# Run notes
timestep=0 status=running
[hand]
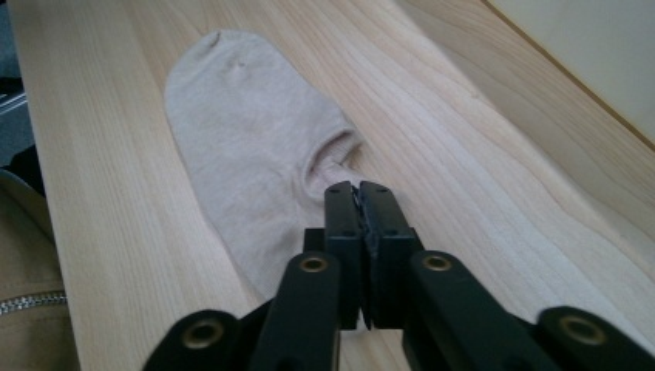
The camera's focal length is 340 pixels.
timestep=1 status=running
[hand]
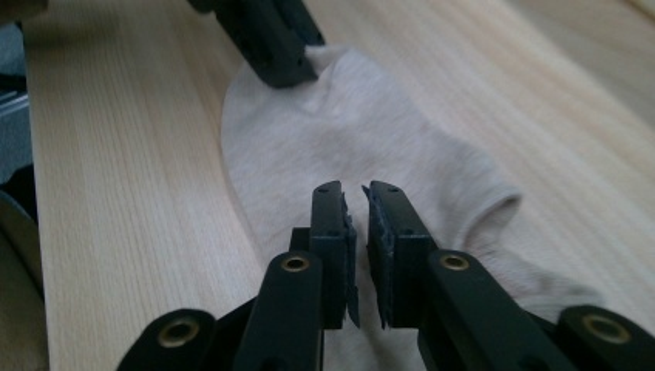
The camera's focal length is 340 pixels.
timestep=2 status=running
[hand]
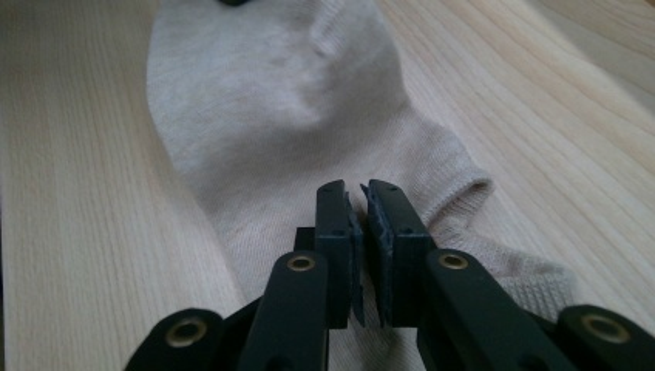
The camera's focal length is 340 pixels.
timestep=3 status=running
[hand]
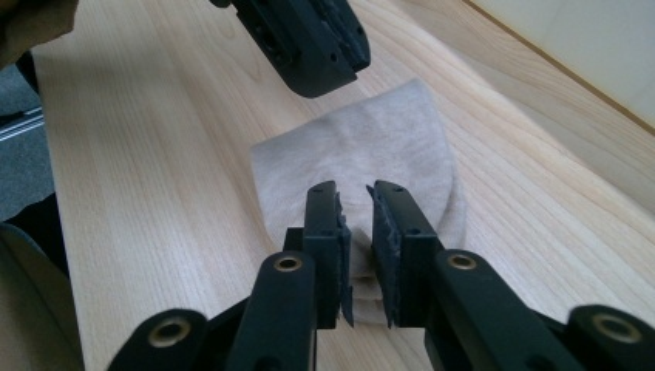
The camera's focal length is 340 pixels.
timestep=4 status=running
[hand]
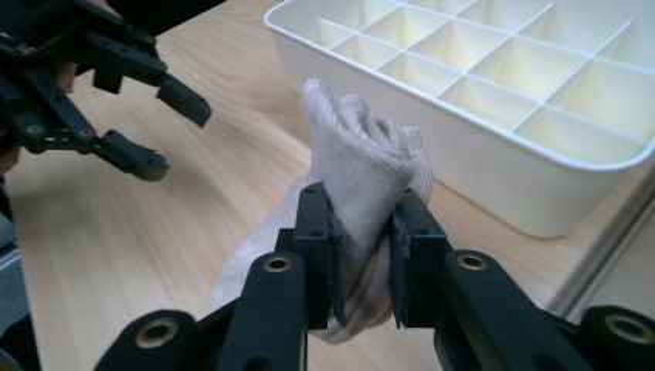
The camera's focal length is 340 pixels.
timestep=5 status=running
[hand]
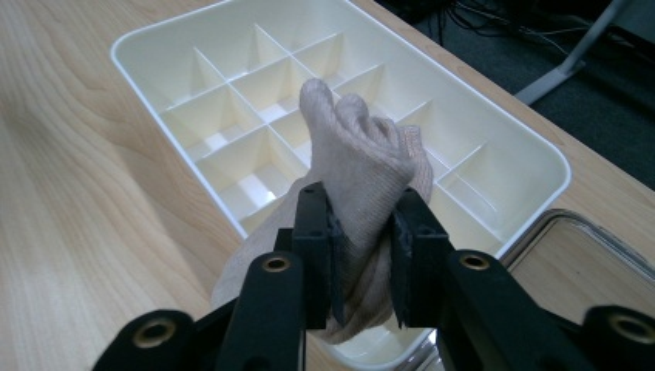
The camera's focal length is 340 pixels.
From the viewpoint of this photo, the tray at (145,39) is two hundred sixty-two millimetres away.
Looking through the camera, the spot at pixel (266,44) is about three hundred twenty millimetres away.
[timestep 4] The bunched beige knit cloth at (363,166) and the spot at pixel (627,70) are two hundred forty-three millimetres apart.
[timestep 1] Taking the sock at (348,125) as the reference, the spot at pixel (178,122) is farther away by thirty-one millimetres.
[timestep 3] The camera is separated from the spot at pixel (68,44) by two hundred forty millimetres.
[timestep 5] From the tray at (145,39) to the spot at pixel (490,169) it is two hundred ninety-one millimetres.
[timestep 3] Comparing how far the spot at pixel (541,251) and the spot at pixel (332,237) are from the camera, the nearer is the spot at pixel (332,237).
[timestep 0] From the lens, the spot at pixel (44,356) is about one hundred seventy-nine millimetres away.
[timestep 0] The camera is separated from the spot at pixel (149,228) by one hundred seventy-five millimetres.
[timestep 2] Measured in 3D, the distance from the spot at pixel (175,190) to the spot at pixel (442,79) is one hundred fifteen millimetres.
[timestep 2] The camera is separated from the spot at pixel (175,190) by one hundred twenty-eight millimetres.
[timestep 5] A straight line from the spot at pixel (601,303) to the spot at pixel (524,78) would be one thousand five hundred thirty-one millimetres long.
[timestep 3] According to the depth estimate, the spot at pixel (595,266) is one hundred forty millimetres from the camera.
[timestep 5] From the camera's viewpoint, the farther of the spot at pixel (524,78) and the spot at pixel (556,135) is the spot at pixel (524,78).
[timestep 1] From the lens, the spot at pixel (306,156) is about one hundred twenty-four millimetres away.
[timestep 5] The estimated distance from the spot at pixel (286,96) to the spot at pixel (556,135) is two hundred seventy-five millimetres.
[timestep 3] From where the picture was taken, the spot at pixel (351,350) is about one hundred thirty millimetres away.
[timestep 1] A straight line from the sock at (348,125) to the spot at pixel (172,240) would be eighty-two millimetres long.
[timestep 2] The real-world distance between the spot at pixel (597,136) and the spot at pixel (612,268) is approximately forty-eight millimetres.
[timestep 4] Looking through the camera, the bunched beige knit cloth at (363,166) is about eighty-three millimetres away.
